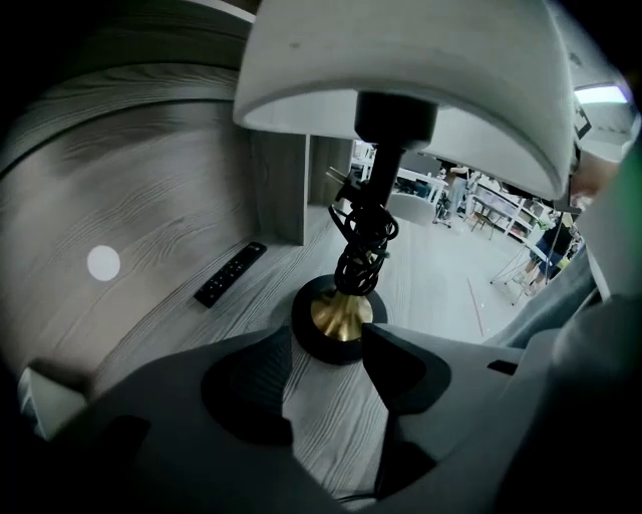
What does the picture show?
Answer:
A gripper's wide-angle view shows its two dark fingers near the base of a white-shaded table lamp, with a remote nearby and a bright room with people in the background.
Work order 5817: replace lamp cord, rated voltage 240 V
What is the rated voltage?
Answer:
The rated voltage is 240 V.
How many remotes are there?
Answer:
There is one remote.
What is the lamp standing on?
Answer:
The lamp is standing on a wood-grain surface.
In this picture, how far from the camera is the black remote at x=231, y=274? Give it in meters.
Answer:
Along the camera's viewing axis, the black remote at x=231, y=274 is 0.259 metres out.
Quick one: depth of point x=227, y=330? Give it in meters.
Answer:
In camera coordinates, point x=227, y=330 has a depth of 0.190 metres.
